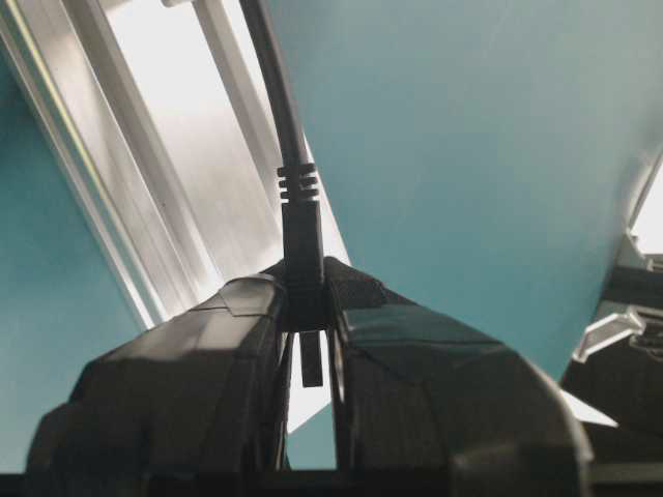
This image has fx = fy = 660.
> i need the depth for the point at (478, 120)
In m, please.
0.265 meters
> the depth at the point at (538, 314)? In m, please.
0.304 meters
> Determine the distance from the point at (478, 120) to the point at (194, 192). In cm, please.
13.1 centimeters
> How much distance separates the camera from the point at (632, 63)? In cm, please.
32.3 centimeters
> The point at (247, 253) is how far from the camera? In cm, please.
20.0 centimeters
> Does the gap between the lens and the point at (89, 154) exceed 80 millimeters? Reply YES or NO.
YES
